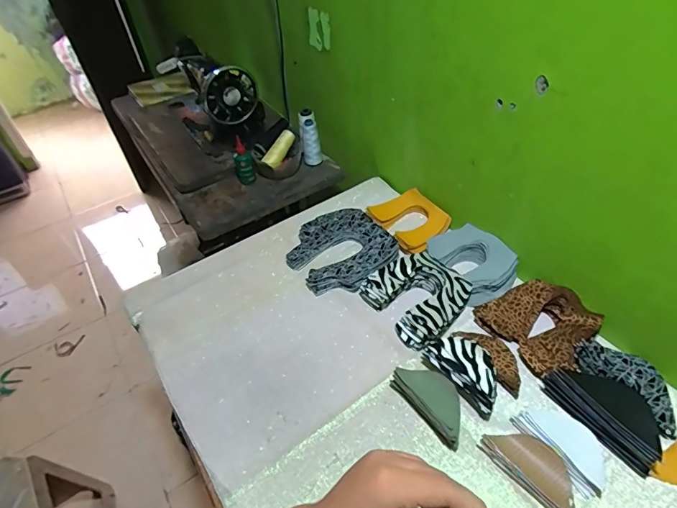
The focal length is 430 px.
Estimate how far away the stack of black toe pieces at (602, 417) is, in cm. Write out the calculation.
Endpoints: (556, 370), (660, 460)
Actual size ≈ 18.6 cm
Size in pixels = √((660 − 556)² + (460 − 370)²) = 138 px
Distance from the camera = focal length × actual size ÷ size in pixels = 430 × 18.6 ÷ 138 = 58.0 cm
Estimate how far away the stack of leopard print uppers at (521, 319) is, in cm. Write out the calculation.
Endpoints: (495, 298), (575, 369)
Actual size ≈ 16.8 cm
Size in pixels = √((575 − 495)² + (369 − 298)²) = 107 px
Distance from the camera = focal length × actual size ÷ size in pixels = 430 × 16.8 ÷ 107 = 67.5 cm
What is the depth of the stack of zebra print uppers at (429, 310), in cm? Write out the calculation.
Endpoints: (376, 270), (442, 335)
Actual size ≈ 16.0 cm
Size in pixels = √((442 − 376)² + (335 − 270)²) = 93 px
Distance from the camera = focal length × actual size ÷ size in pixels = 430 × 16.0 ÷ 93 = 74.0 cm
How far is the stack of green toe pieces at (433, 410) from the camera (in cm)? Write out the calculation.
Endpoints: (395, 369), (459, 438)
Actual size ≈ 13.2 cm
Size in pixels = √((459 − 395)² + (438 − 369)²) = 94 px
Distance from the camera = focal length × actual size ÷ size in pixels = 430 × 13.2 ÷ 94 = 60.4 cm
